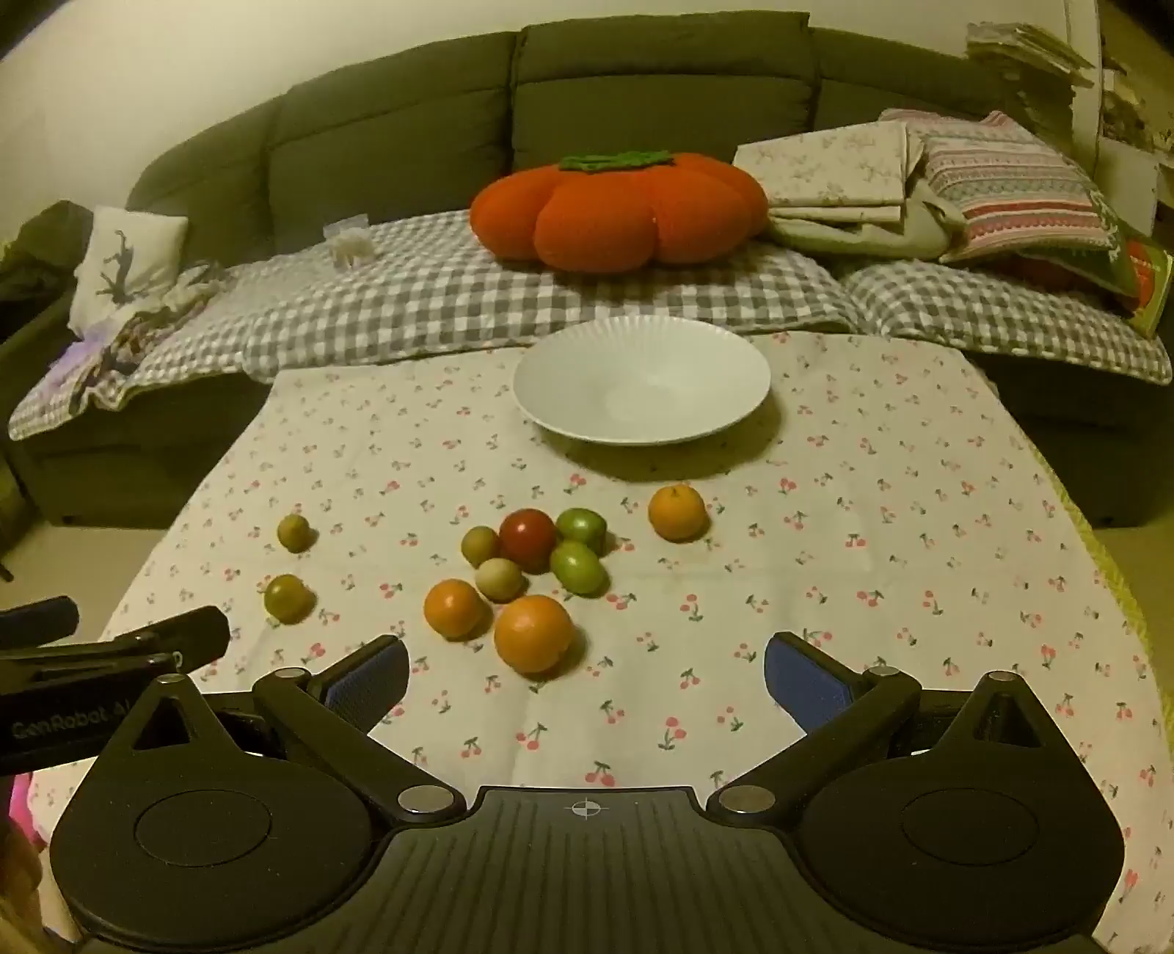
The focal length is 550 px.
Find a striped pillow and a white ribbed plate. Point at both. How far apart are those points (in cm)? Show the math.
Striped pillow: at (1004, 197), depth ≈ 49.1 cm
White ribbed plate: at (629, 379), depth ≈ 49.1 cm
Offset in the image plane ≈ 61.1 cm
Depth offset = 49.1 − 49.1 = 0.0 cm
Straight-line distance = √(offset in the image plane² + depth offset²) = √(61.1² + 0.0²) = 61.1 cm
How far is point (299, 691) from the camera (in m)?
0.079
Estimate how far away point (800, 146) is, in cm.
68.2
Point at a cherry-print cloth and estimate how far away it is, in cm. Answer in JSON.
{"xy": [890, 521], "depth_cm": 33.9}
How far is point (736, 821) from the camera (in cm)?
5.4
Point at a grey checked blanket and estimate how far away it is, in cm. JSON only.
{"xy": [963, 310], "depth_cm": 50.8}
